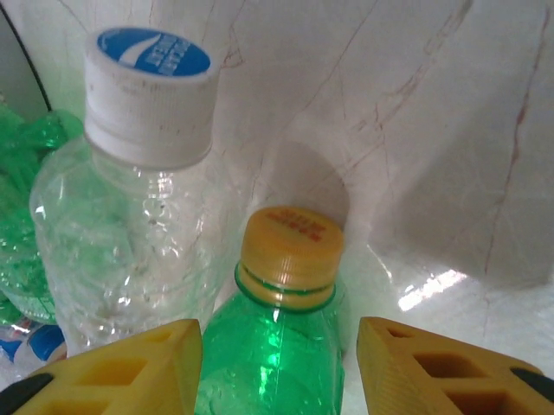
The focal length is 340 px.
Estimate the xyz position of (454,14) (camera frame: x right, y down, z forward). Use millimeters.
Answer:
(37, -40, 69)

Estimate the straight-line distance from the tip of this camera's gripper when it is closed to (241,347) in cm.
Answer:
1.4

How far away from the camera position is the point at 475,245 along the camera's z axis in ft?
0.29

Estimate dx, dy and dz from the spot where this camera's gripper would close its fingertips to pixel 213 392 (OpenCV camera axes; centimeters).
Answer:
(-2.0, 2.3, 1.3)

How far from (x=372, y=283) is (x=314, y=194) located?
1.41 inches

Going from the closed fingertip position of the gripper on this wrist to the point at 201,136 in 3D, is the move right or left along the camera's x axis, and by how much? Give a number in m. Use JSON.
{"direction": "left", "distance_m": 0.019}

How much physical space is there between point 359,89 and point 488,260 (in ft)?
0.18

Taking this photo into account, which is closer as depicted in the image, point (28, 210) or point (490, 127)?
point (490, 127)

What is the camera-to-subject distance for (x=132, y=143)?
76 mm

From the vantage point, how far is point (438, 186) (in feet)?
0.28

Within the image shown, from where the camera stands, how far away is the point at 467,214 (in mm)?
86

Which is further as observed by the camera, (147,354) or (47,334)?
(47,334)

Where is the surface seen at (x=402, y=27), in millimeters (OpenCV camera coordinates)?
(29, -40, 75)

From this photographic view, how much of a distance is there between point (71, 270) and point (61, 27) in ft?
0.34

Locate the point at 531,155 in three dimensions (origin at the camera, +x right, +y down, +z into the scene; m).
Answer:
(0.056, -0.012, 0.073)

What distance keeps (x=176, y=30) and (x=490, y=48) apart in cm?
9.0

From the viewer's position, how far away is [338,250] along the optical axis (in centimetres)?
9.6

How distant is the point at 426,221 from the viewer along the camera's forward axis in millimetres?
93

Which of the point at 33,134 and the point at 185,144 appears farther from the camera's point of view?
the point at 33,134

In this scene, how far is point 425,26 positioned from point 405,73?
0.01 metres

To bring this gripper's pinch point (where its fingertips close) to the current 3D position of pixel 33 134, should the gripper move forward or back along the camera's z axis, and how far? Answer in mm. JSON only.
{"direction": "forward", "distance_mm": 40}

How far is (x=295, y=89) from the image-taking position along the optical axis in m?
0.10

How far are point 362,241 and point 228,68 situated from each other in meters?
0.07

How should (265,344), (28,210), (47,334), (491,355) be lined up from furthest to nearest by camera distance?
(47,334)
(28,210)
(265,344)
(491,355)

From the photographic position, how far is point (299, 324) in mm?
99

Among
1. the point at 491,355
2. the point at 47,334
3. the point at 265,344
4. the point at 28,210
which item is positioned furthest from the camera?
the point at 47,334

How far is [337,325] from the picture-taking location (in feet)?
0.41
